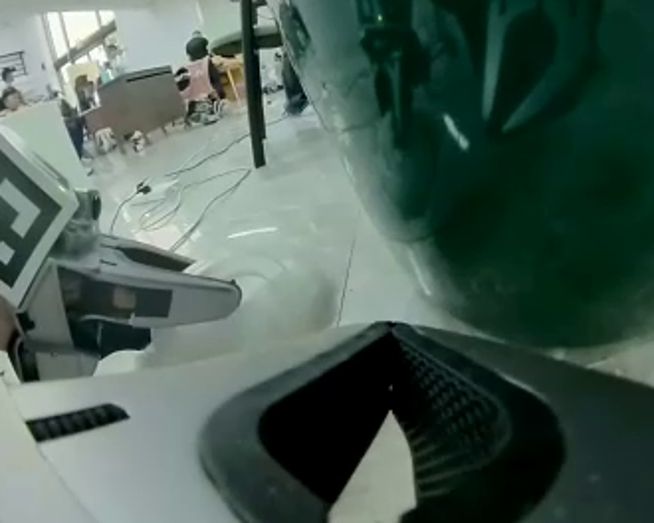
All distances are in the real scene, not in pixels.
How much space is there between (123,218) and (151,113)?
8.594 feet

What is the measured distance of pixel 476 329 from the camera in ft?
0.94

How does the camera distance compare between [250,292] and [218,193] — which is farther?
[218,193]

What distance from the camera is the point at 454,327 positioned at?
0.30 m

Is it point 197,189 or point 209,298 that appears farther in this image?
point 197,189

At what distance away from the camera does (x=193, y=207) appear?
0.81 metres

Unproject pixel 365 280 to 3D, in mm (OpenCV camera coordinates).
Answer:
(50, 26, 400)

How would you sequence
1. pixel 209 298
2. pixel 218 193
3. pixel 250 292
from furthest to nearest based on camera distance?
pixel 218 193 → pixel 250 292 → pixel 209 298

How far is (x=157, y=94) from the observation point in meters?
2.75

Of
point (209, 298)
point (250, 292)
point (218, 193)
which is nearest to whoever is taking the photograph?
point (209, 298)

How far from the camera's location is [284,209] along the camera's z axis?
644 mm

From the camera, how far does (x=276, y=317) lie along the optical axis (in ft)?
0.77

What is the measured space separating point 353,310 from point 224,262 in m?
0.17

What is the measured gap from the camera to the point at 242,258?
0.26 metres

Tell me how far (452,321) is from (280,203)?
0.48 metres

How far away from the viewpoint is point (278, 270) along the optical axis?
25.0cm

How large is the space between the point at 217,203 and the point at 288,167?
23.2 cm

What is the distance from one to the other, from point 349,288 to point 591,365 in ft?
0.93

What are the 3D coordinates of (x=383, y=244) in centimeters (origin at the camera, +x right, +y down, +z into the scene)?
(8.3, -2.4, 44.1)

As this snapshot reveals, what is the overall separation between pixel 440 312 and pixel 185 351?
0.25m

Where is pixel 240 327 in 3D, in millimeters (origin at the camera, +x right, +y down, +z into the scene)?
(-64, 50, 231)

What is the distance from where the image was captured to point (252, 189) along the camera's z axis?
31.46 inches
